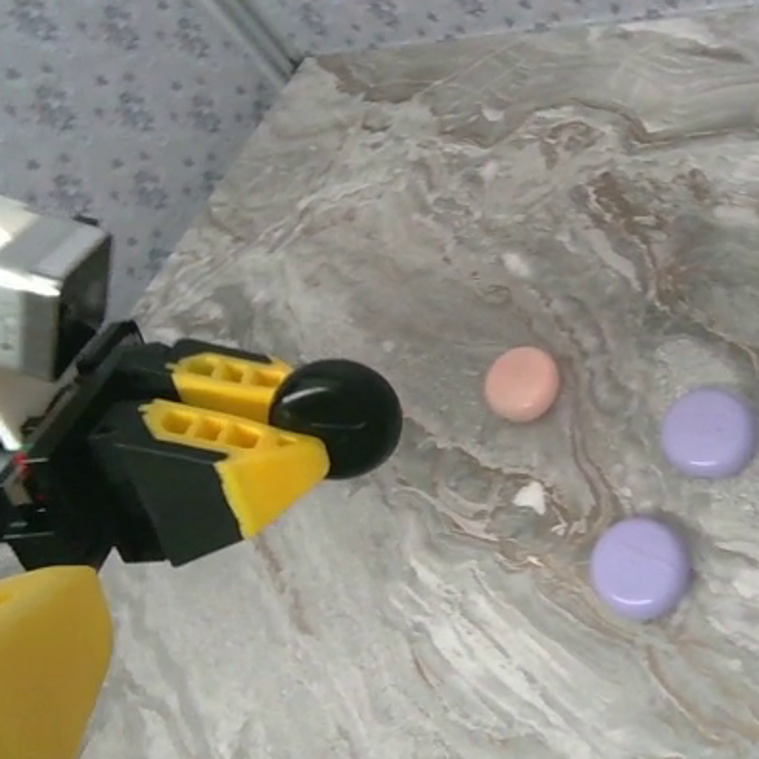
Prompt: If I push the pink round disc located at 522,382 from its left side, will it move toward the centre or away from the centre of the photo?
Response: Away from the centre.

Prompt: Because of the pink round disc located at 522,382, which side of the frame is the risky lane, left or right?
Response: Right.

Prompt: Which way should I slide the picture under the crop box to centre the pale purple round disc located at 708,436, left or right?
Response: Left.

